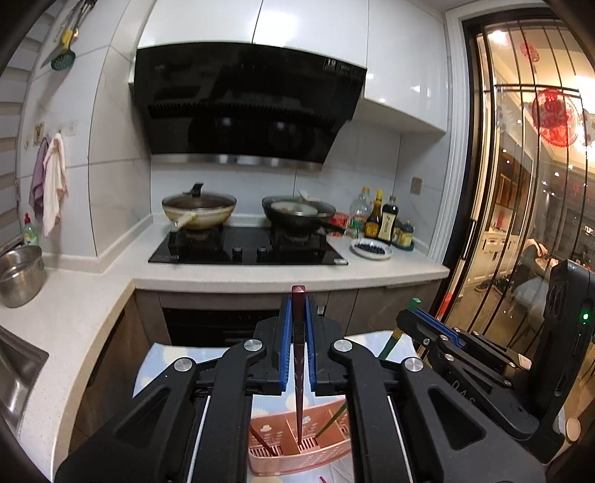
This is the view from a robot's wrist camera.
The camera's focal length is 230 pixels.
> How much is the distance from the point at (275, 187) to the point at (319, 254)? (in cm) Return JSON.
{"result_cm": 47.7}
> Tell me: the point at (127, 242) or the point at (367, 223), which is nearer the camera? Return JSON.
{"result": "point at (127, 242)"}
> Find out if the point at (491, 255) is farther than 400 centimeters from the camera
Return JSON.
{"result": false}
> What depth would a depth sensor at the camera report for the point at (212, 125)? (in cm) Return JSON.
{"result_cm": 87.6}
